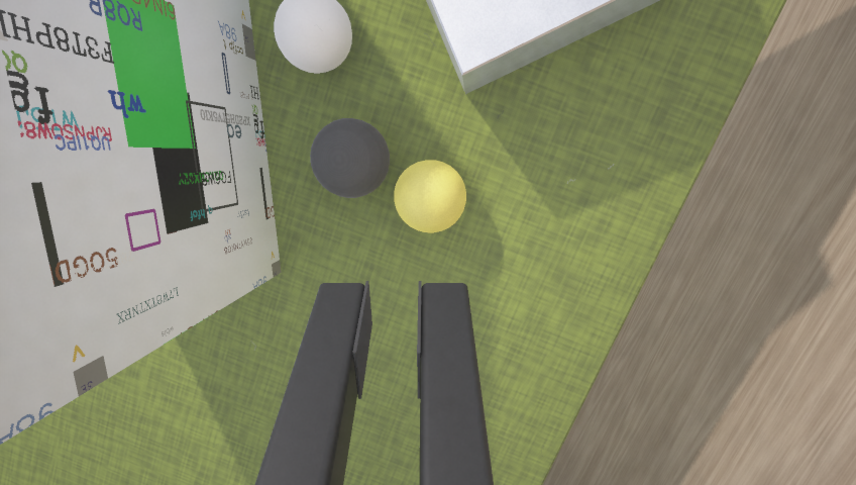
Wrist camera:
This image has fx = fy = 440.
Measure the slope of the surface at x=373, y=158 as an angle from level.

51 degrees.

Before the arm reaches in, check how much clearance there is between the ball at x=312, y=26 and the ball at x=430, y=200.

7 centimetres.

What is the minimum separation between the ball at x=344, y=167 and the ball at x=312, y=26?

3 centimetres.

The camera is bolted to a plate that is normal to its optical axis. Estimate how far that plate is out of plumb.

77 degrees.

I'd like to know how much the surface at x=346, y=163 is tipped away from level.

11 degrees.

